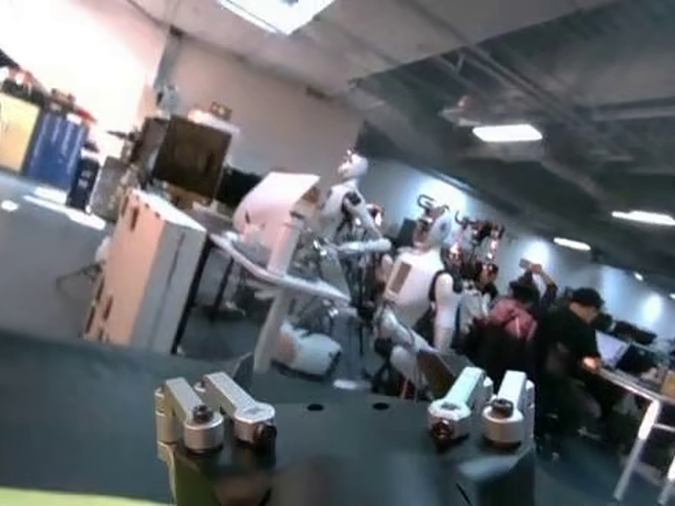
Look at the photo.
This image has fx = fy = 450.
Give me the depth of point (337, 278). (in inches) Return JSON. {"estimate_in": 116.3}
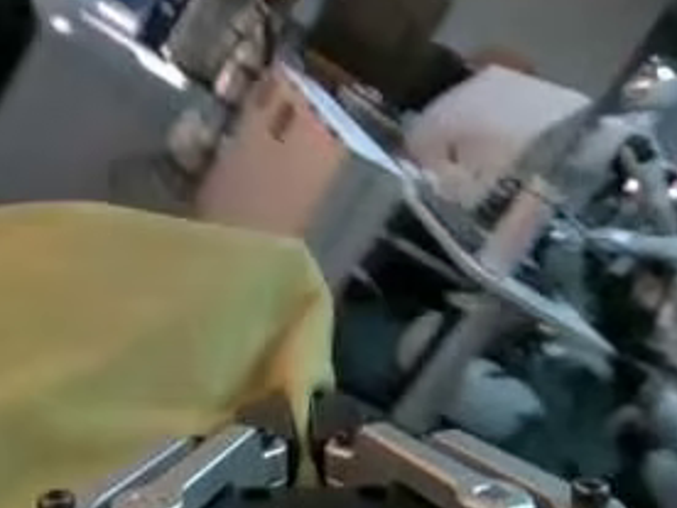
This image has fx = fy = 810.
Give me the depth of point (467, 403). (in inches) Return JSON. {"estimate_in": 117.2}
